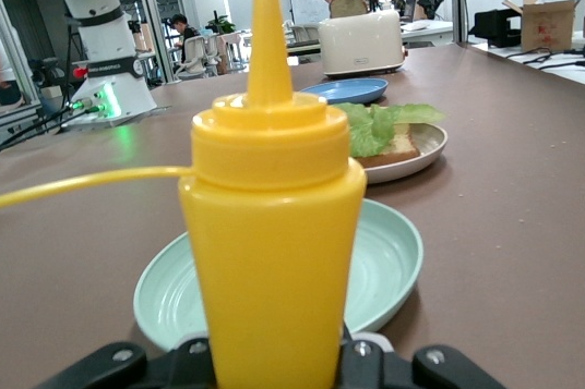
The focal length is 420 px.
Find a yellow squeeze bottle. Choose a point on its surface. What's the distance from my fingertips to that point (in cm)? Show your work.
Where the fingertips would meet: at (292, 316), depth ≈ 16.4 cm
Yellow squeeze bottle: at (272, 194), depth ≈ 8.4 cm
Ahead = object depth - fingertip depth = 8.4 - 16.4 = -8.0 cm
Right of the fingertips ≈ 0.1 cm
Down from the fingertips ≈ -5.4 cm
Straight-line distance = √(ahead² + right² + down²) = √((-8.0)² + 0.1² + (-5.4)²) = 9.7 cm
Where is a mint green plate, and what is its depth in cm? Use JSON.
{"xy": [389, 253], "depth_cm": 31.0}
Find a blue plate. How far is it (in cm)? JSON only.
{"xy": [345, 93], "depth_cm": 89.3}
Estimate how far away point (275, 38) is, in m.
0.082
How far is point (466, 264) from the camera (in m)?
0.299
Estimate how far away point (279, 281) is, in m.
0.089
